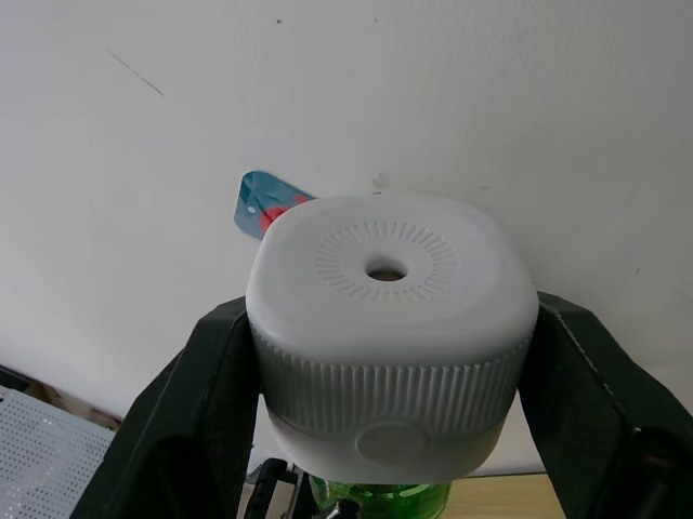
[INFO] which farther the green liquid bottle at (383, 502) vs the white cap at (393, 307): the green liquid bottle
